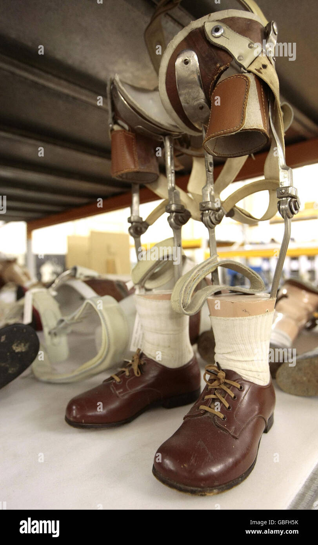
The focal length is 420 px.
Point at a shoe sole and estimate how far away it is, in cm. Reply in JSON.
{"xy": [157, 403], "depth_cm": 45.3}
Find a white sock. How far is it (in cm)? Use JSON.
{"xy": [244, 345], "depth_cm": 37.3}
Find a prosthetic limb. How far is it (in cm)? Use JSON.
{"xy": [150, 274], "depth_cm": 48.8}
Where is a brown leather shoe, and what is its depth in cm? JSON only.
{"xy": [134, 393], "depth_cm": 43.0}
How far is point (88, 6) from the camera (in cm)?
44.2
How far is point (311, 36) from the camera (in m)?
0.49
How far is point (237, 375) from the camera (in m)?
0.37
